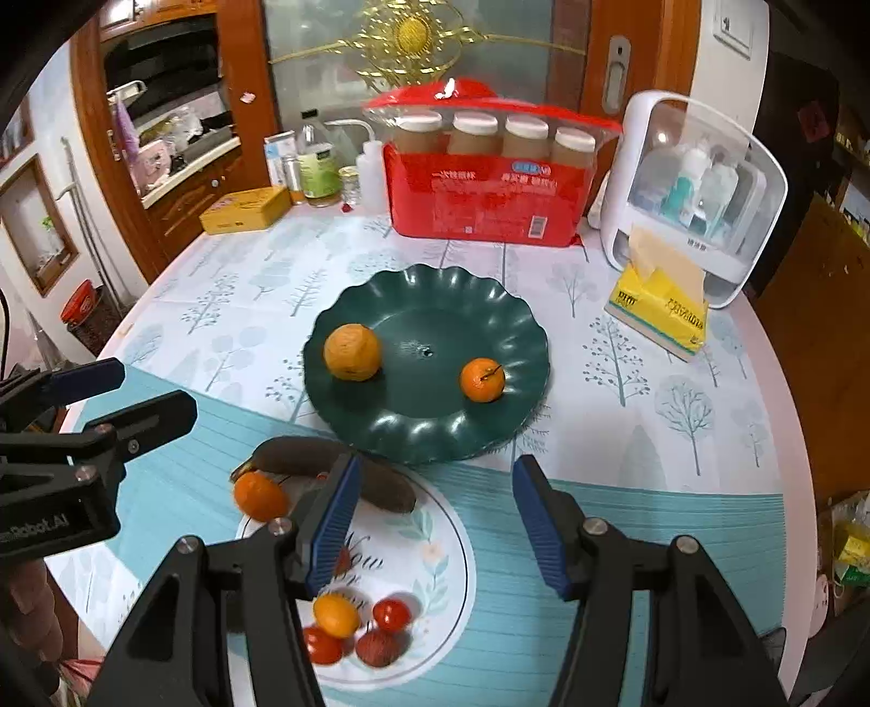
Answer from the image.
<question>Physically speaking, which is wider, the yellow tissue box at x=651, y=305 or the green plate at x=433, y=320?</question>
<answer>green plate</answer>
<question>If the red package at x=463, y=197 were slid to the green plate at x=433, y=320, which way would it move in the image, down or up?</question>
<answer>down</answer>
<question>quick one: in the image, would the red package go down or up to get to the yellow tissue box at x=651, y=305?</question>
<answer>down</answer>
